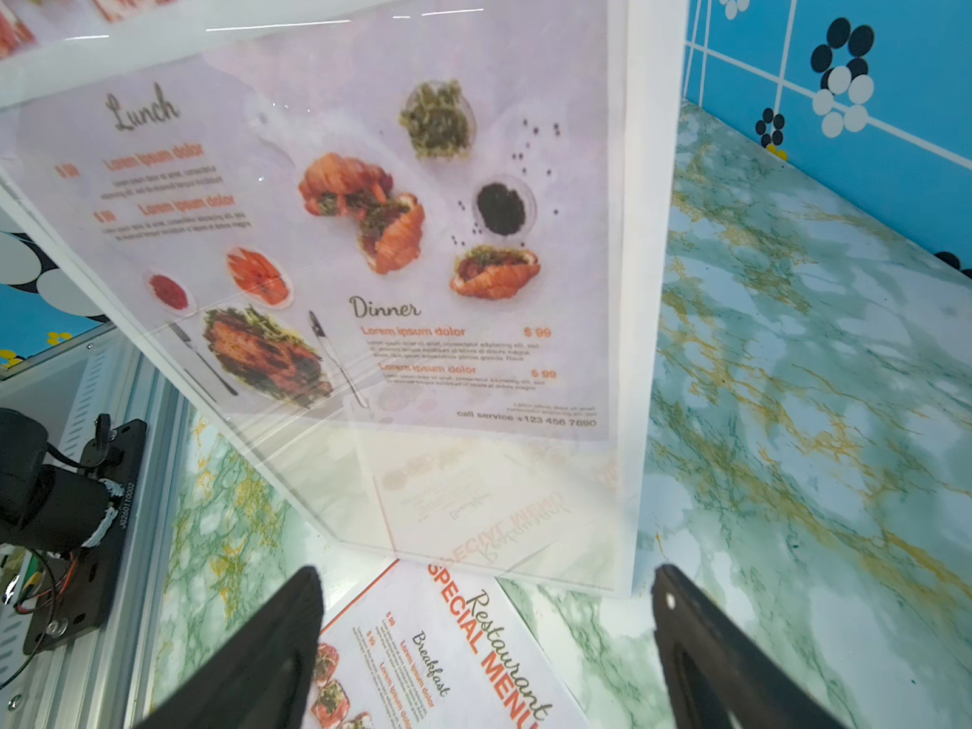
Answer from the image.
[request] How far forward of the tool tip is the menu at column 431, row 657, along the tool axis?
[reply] approx. 0.097m
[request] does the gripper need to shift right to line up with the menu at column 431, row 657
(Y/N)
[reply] N
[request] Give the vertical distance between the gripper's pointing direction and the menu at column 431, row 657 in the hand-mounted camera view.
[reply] 0.202m down
